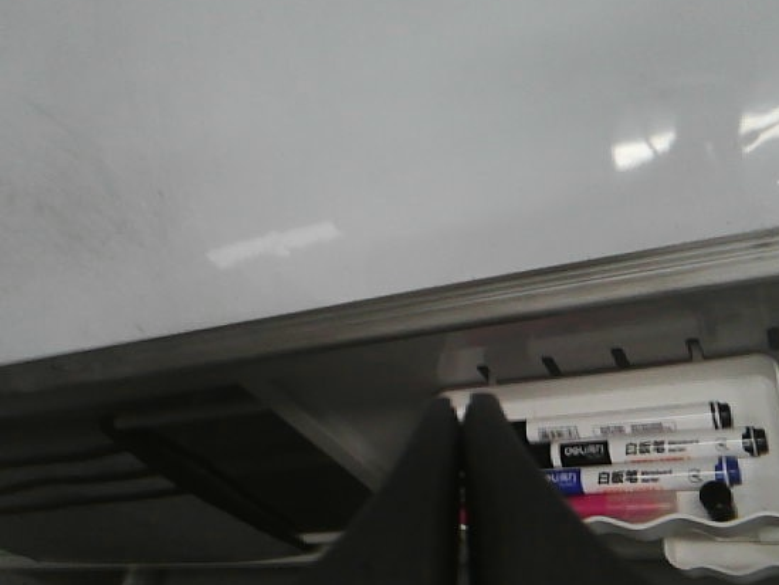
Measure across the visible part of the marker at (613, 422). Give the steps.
Real span ≈ 11.6 cm
Endpoints: (524, 429), (731, 414)
Span in pixels = √((731 − 524)² + (429 − 414)²) = 208 px
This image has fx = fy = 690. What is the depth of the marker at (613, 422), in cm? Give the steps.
Depth = focal length × real span ÷ span in pixels = 690 × 11.6 ÷ 208 = 38.5 cm
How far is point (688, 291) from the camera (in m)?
0.257
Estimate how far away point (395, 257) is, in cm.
29.8
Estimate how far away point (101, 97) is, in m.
0.329
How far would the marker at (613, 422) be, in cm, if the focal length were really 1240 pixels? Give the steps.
Depth = focal length × real span ÷ span in pixels = 1240 × 11.6 ÷ 208 = 69.2 cm
